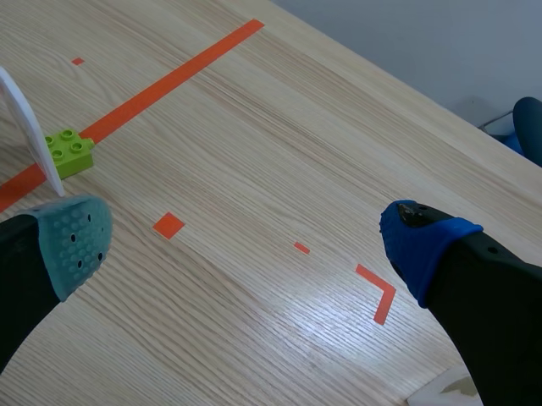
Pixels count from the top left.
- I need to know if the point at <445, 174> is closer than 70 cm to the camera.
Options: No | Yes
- Yes
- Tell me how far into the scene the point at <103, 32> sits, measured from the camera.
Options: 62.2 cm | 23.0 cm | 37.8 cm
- 37.8 cm
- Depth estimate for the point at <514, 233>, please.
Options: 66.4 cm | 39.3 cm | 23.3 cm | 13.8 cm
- 39.3 cm
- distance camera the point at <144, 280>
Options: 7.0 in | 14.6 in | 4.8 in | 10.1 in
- 10.1 in
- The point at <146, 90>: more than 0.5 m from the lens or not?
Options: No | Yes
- No
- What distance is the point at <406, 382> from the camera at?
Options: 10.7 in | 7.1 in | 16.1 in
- 10.7 in
